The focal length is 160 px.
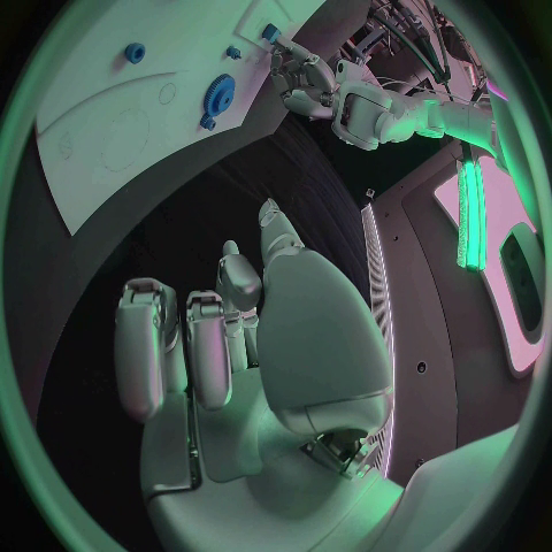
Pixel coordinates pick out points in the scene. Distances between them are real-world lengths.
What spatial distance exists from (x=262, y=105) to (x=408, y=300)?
1.880 m

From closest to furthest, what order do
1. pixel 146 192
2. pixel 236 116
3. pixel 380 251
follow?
pixel 146 192 < pixel 236 116 < pixel 380 251

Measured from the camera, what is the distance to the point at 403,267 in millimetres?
1492

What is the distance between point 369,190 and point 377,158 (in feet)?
1.766

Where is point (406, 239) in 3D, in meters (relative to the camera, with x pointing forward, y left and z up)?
(1.583, -1.801, 0.383)

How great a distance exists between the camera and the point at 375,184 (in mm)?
2364

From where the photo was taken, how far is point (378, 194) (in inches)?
96.37

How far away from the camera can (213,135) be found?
10.55 inches

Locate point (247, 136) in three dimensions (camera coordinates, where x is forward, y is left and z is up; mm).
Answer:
(439, 79, 376)

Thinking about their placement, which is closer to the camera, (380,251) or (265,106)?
(265,106)

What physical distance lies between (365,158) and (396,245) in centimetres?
141.4

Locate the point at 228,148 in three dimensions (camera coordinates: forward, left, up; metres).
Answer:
(0.387, 0.126, 0.297)

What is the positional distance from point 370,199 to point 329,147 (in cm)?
115.9

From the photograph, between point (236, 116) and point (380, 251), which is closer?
point (236, 116)

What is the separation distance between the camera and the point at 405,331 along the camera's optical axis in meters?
1.181

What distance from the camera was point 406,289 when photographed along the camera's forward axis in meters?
1.350

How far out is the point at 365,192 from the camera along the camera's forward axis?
2539 mm

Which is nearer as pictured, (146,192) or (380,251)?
(146,192)

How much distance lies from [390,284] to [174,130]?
2.135 meters

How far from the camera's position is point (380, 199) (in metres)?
2.377

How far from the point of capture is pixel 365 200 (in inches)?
103.76

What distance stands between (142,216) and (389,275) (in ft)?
7.328

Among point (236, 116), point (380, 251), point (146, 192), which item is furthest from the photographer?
point (380, 251)
